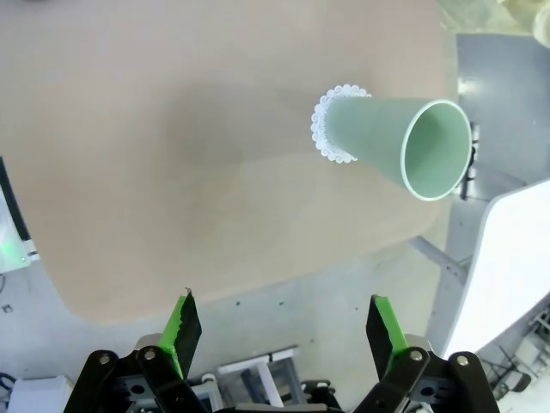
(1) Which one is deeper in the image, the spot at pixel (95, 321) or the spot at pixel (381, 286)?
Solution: Between the spot at pixel (381, 286) and the spot at pixel (95, 321), the object deeper in the scene is the spot at pixel (381, 286).
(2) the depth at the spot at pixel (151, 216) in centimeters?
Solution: Measured from the camera, the spot at pixel (151, 216) is 34.0 cm away.
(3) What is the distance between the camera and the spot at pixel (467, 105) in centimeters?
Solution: The spot at pixel (467, 105) lies at roughly 149.2 cm from the camera.
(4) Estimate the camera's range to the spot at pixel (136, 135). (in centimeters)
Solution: The z-distance from the camera to the spot at pixel (136, 135) is 30.0 cm.
